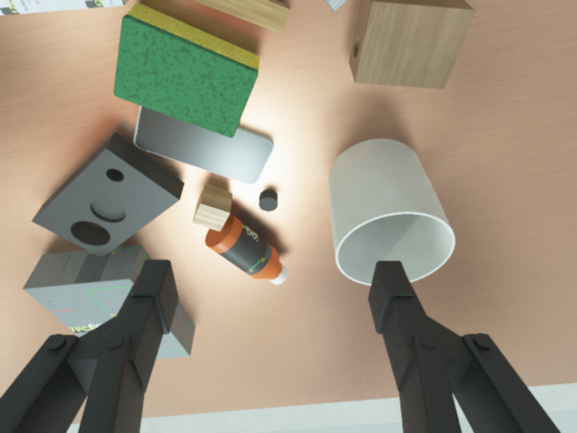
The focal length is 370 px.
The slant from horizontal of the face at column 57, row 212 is 0°.
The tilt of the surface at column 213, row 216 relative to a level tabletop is 0°.
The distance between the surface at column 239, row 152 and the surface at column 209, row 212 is 3.2 inches.
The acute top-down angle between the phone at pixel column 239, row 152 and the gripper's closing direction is 22°.
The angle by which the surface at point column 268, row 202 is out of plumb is 88°.
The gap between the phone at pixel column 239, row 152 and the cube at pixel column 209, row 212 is 1.0 inches.
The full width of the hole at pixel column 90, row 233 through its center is 1.9 inches.
